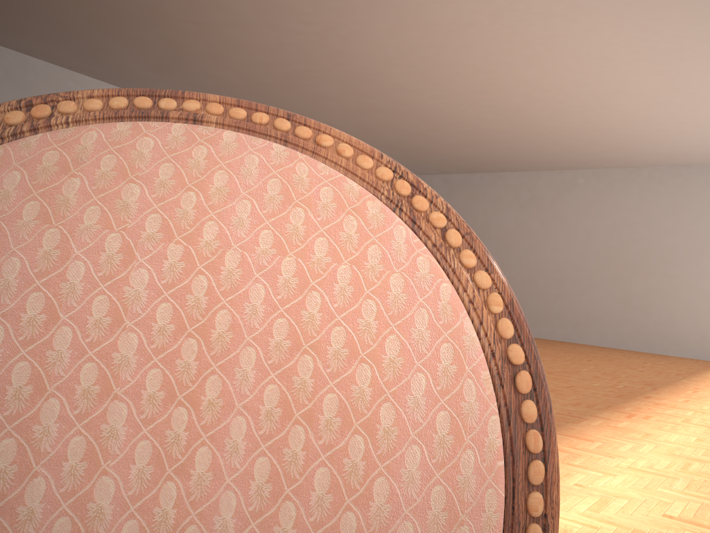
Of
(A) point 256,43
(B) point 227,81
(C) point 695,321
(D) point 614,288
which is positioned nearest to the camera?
(A) point 256,43

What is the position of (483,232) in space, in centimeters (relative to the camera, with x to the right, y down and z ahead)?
(326, -104, 1561)

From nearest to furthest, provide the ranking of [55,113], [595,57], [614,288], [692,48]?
[55,113], [692,48], [595,57], [614,288]

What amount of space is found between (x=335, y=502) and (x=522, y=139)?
12.6 meters

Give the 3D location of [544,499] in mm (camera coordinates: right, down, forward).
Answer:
(89, 106, 290)

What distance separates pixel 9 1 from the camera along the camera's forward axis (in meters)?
7.83

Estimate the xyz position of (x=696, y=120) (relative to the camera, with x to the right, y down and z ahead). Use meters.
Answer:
(5.50, -2.47, 9.90)

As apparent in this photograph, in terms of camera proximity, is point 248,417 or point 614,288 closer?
point 248,417

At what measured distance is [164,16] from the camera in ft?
25.7

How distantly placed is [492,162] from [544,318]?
12.7 feet

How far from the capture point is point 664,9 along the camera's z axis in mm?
6403

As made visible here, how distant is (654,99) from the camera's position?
9.13 meters

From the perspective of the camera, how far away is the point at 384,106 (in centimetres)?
1080

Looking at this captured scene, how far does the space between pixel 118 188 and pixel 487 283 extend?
183 millimetres

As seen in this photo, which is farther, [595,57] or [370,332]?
[595,57]

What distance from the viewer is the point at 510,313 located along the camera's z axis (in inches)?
12.1

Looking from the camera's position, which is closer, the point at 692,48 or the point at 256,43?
the point at 692,48

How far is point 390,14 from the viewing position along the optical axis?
7158 millimetres

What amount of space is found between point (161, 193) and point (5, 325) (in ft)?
0.29

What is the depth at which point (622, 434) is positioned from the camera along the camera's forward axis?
4.19 m

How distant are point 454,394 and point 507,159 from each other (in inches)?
566

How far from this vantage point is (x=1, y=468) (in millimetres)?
252

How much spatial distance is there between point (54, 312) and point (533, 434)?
22 cm
